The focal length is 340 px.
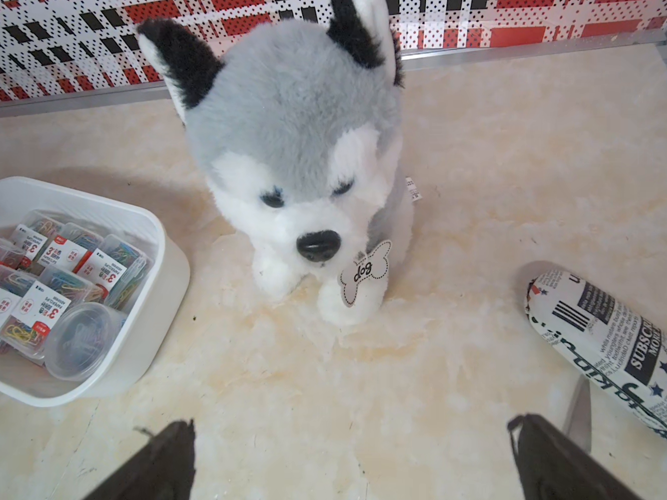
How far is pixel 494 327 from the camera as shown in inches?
11.48

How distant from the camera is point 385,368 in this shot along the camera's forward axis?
0.294 m

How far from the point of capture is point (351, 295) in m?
0.239

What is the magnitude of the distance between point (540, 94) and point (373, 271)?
31.6cm

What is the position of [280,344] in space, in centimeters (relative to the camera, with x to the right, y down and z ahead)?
(-4.9, 8.3, 31.9)

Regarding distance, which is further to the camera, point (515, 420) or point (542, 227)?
point (542, 227)

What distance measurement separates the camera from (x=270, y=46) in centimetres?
15.1

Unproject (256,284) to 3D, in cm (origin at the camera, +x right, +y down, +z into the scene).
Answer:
(-7.7, 3.3, 34.8)

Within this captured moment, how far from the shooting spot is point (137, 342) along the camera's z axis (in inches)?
12.21

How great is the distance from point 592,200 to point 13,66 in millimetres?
783

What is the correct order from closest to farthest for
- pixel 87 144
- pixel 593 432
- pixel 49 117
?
1. pixel 593 432
2. pixel 87 144
3. pixel 49 117

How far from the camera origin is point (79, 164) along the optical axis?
1.517 ft

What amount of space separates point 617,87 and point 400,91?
1.211 ft

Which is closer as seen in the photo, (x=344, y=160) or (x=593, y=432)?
(x=344, y=160)

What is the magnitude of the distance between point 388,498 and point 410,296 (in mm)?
154

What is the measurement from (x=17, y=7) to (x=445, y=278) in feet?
2.005

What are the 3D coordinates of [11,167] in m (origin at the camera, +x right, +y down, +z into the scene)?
(-0.432, -0.103, 0.480)

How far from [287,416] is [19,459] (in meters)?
0.244

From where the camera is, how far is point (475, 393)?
0.273m

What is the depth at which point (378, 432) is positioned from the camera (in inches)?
10.82

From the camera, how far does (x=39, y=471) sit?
30.6cm

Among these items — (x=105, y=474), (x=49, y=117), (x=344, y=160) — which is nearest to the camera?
(x=344, y=160)

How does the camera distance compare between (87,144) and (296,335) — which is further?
(87,144)
